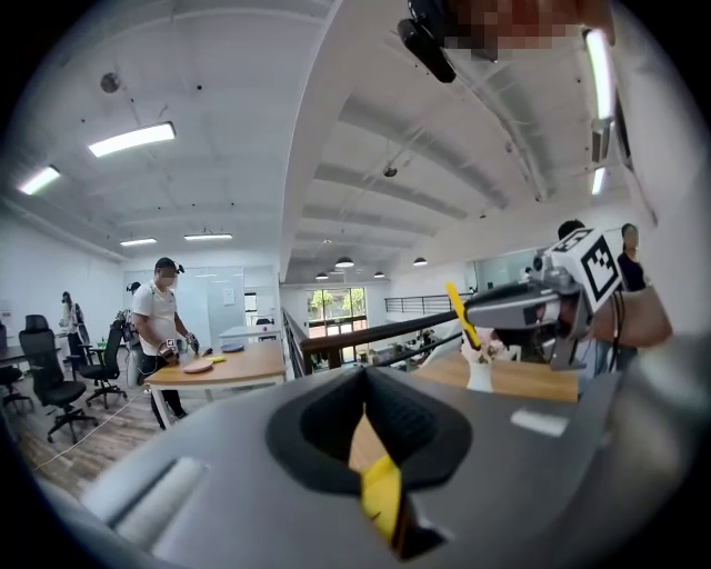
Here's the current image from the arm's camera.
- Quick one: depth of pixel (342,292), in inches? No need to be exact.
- Approx. 277 in
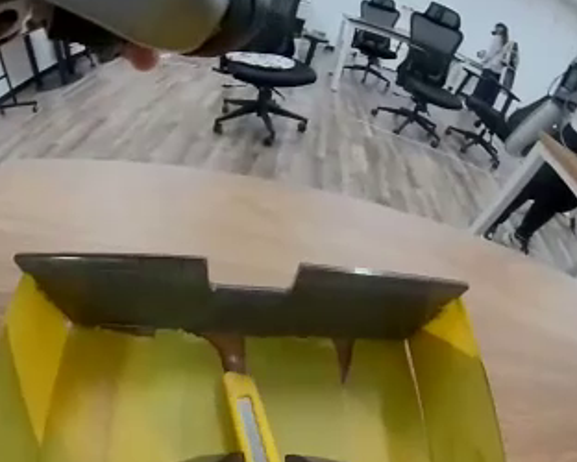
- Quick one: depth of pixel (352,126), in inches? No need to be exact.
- Approx. 93 in
